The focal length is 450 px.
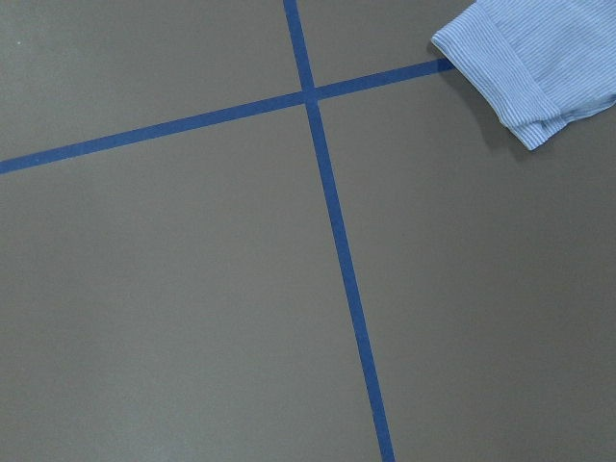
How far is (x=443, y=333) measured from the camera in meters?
0.349

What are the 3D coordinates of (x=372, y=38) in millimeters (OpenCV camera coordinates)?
(49, -149, 342)

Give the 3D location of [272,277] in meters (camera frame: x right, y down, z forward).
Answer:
(-0.028, 0.035, 0.353)

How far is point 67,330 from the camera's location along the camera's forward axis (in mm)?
362

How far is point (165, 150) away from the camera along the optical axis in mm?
352

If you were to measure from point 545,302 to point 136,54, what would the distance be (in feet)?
1.220

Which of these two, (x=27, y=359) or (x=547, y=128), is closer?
(x=547, y=128)

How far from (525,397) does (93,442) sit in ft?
1.141

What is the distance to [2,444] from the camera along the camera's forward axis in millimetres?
369

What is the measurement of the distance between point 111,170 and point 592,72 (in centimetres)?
37.7

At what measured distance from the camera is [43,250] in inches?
14.17

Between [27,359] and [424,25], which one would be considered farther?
[27,359]

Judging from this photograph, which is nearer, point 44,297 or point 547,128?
point 547,128

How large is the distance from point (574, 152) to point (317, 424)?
0.290m

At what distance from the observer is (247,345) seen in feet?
1.168

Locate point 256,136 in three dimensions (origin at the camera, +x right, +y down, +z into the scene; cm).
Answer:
(-4.0, -7.6, 34.9)

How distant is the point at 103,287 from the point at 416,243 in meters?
0.251

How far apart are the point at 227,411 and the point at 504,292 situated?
0.780 feet

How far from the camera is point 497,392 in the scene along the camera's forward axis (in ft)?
1.146

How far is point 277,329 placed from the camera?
13.95 inches

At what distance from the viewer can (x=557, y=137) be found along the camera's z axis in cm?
34.1
